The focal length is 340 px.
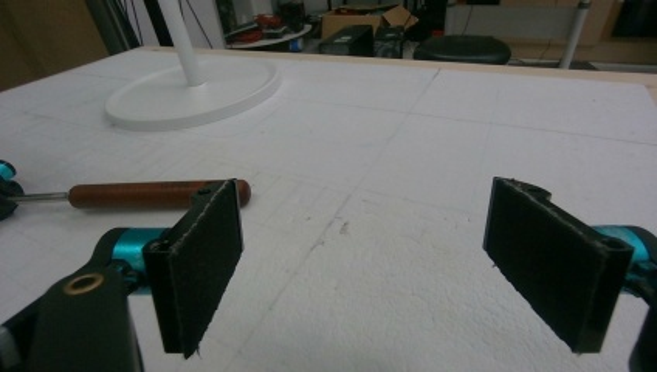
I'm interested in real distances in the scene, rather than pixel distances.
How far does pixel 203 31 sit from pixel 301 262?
2.48 meters

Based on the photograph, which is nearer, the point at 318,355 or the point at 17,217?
the point at 318,355

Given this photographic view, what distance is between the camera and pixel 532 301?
0.270ft

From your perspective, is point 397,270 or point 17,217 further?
point 17,217

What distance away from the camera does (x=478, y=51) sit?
1.08 m

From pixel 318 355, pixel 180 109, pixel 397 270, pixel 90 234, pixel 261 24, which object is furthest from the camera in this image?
pixel 261 24

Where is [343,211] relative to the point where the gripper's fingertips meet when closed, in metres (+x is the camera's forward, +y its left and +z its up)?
(0.104, -0.001, -0.010)

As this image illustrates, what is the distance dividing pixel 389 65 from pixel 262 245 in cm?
32.4

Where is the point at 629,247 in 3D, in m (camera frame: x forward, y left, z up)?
(0.061, -0.055, -0.011)

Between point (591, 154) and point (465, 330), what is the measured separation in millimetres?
183

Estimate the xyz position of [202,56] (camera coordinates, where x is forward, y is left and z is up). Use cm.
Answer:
(56.4, 21.2, 21.7)

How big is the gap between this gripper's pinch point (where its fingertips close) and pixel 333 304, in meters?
0.07

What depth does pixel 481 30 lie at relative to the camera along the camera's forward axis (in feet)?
5.84

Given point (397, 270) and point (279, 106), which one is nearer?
point (397, 270)

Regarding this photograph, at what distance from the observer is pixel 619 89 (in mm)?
324

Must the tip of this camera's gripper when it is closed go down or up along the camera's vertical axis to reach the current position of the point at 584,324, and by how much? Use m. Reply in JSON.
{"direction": "down", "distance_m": 0.021}

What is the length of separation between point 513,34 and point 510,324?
196.2 cm

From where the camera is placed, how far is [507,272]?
0.304 ft

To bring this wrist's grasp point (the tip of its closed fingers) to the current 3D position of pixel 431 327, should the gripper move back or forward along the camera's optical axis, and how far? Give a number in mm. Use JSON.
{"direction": "forward", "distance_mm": 37}

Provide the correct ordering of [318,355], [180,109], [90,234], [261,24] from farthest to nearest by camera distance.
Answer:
1. [261,24]
2. [180,109]
3. [90,234]
4. [318,355]

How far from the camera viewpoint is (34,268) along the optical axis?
20.1 cm

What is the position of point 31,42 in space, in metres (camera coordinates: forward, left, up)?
(1.540, 1.363, 0.657)

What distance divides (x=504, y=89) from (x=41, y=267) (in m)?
0.41

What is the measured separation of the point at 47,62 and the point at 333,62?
1816 millimetres

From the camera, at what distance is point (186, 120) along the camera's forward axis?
0.34m

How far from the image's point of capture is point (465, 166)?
0.24 m

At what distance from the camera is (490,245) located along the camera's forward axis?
10.0 centimetres
